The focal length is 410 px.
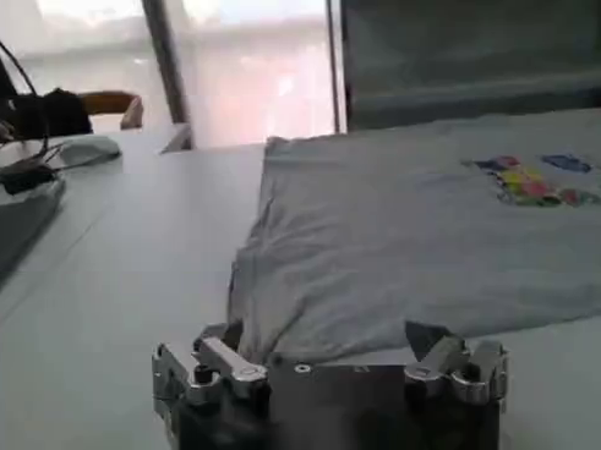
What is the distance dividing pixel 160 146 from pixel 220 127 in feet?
3.714

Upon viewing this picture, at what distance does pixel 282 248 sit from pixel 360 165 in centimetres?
21.2

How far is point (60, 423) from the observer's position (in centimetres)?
23.4

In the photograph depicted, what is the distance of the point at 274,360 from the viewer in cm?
25.8

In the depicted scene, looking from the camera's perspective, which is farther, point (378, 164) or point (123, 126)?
point (123, 126)

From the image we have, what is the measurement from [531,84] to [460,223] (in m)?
0.944

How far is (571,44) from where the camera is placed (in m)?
1.412

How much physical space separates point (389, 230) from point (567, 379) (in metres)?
0.191

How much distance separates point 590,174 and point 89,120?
171.4 centimetres

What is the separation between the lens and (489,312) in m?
0.272

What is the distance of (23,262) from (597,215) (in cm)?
55.9

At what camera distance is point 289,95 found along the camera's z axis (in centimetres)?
173.1

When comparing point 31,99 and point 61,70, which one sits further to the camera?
point 61,70

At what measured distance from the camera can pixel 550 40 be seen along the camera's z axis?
1411 millimetres

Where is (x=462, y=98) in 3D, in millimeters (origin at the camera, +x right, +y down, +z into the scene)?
(449, -351, 1121)

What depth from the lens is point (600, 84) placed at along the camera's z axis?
109.9cm

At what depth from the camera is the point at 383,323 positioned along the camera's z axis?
27.5 cm

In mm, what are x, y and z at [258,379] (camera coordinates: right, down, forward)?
(-14, 52, 134)

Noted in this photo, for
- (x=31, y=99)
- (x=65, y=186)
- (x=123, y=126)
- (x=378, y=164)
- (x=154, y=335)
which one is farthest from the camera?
(x=31, y=99)

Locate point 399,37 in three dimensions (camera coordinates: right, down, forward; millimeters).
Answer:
(346, -655, 1411)

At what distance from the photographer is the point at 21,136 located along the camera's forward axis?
1.467m

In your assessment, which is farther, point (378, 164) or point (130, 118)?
point (130, 118)

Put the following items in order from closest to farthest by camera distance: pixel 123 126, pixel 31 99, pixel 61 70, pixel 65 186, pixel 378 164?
pixel 378 164
pixel 65 186
pixel 123 126
pixel 31 99
pixel 61 70
